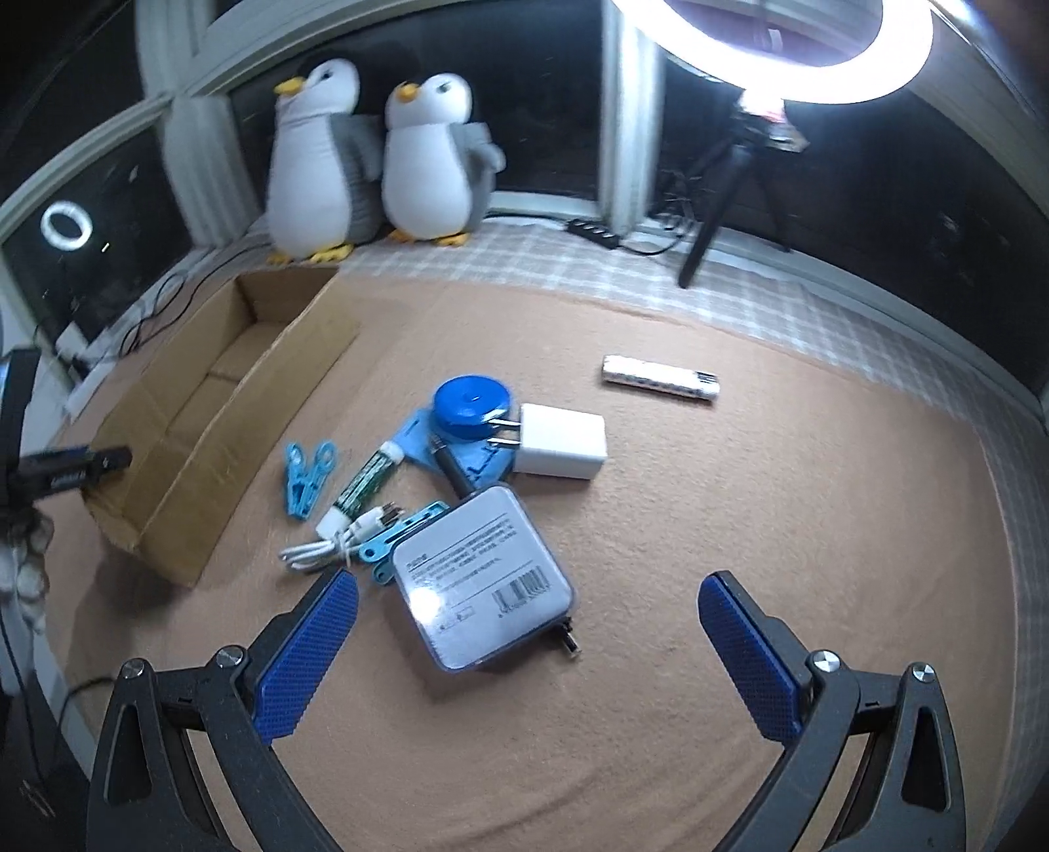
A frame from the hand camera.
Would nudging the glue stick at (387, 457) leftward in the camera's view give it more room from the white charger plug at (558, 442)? Yes.
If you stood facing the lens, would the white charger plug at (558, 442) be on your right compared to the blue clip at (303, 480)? No.
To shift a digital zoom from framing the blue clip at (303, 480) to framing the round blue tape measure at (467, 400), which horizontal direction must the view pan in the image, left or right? Right.
